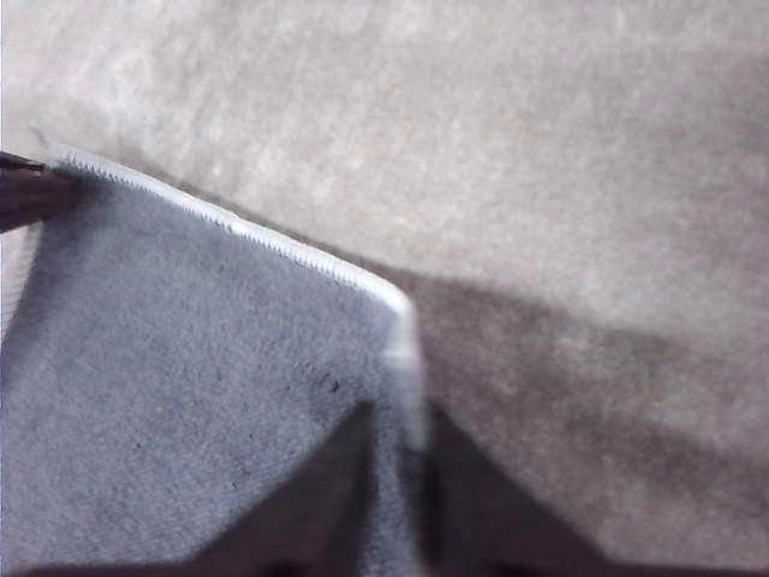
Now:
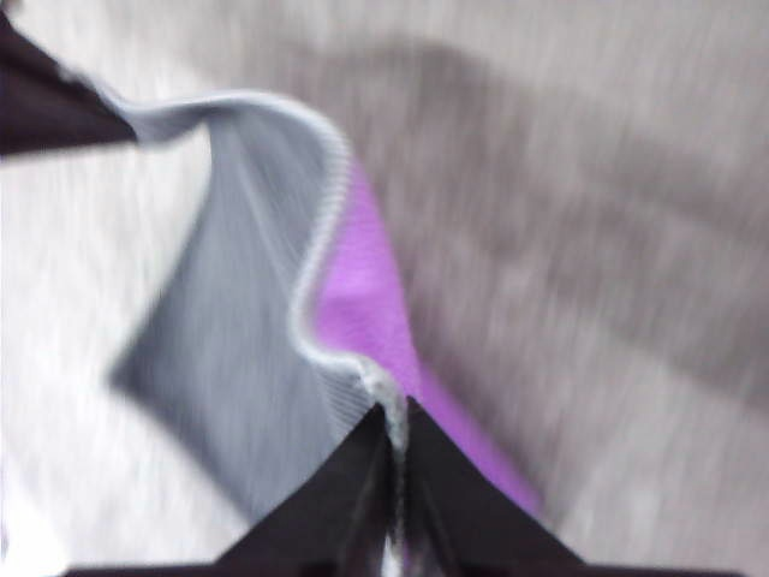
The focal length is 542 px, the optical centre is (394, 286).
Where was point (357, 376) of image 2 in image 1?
moved
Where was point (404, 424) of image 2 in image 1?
on the gripper
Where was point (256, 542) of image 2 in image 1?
on the gripper
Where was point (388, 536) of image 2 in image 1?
on the gripper
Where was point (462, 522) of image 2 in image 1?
on the gripper
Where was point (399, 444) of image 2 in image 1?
on the gripper
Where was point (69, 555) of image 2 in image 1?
out of view
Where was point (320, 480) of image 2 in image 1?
on the gripper
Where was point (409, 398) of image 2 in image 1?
on the gripper
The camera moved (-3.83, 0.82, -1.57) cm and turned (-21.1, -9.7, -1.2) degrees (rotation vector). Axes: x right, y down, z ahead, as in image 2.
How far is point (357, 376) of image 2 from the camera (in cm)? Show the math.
Match in image 1: it moved, so can't triangulate
Depth by eye ≈ 12.1 cm
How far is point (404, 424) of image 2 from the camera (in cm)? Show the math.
Match in image 1: it moves with the camera, so can't triangulate
Depth by eye ≈ 11.0 cm
